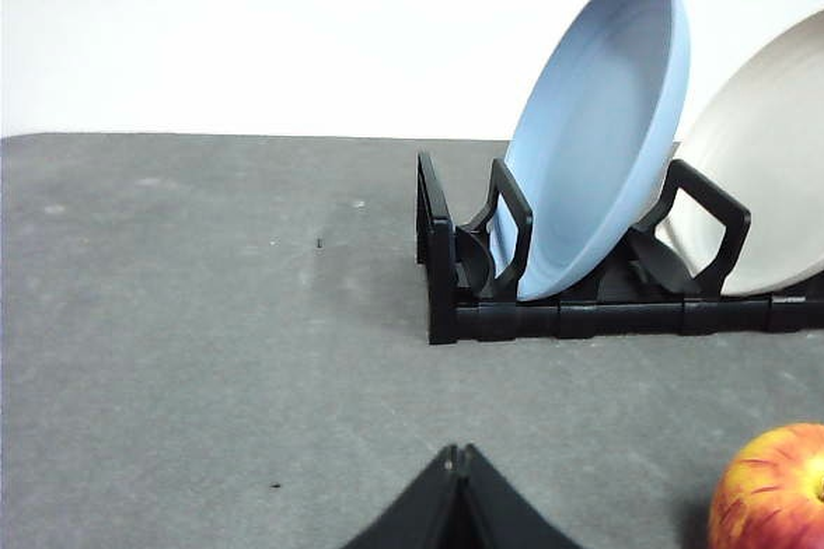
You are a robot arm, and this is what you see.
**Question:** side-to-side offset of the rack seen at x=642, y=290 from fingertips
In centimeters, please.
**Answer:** Right 12.6 centimeters

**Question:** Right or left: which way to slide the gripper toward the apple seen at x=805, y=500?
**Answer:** Right

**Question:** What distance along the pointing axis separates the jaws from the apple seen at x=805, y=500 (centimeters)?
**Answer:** 5.7 centimeters

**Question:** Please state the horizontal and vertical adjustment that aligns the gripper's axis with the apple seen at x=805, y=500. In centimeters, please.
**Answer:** Right 11.0 centimeters, down 4.8 centimeters

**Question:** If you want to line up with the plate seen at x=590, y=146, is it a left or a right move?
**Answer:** Right

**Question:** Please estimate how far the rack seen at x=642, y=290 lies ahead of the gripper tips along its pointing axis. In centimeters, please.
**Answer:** 30.4 centimeters

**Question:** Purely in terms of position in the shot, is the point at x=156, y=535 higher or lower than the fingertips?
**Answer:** Lower

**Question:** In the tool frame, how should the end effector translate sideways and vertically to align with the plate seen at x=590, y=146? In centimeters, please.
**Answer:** Right 8.4 centimeters, up 4.3 centimeters

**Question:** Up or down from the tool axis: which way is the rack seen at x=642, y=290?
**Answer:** Down

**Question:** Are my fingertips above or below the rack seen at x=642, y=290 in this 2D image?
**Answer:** Below

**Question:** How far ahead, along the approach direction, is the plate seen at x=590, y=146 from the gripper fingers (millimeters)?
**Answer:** 308 millimeters

